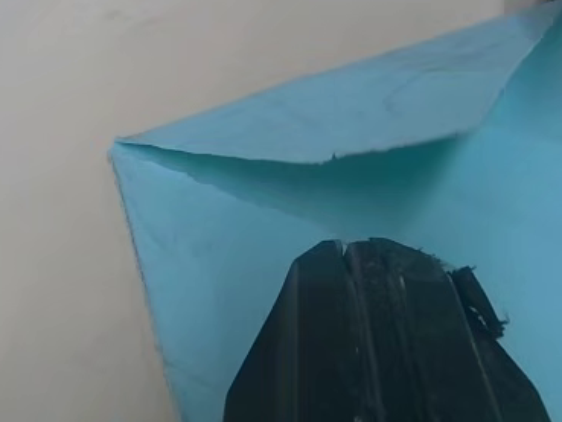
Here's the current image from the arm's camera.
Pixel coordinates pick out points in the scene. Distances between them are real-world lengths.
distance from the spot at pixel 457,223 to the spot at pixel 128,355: 5.8 centimetres.
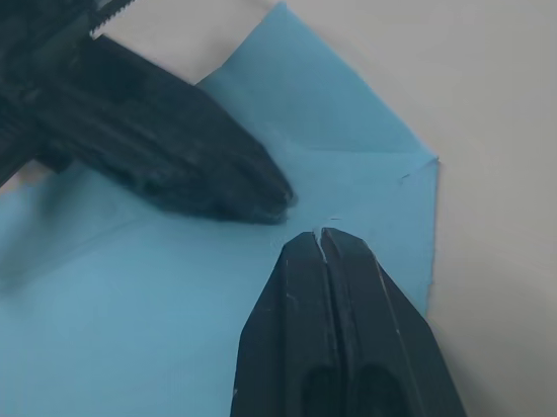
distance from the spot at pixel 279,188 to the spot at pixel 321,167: 1.8 centimetres.
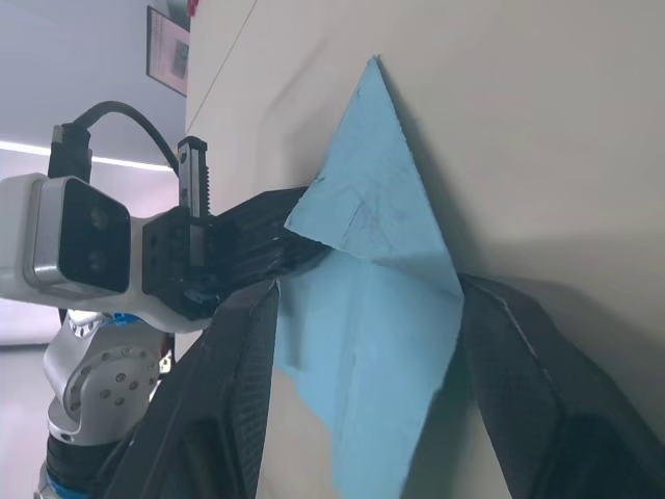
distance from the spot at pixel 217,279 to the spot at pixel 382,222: 9.4 centimetres.
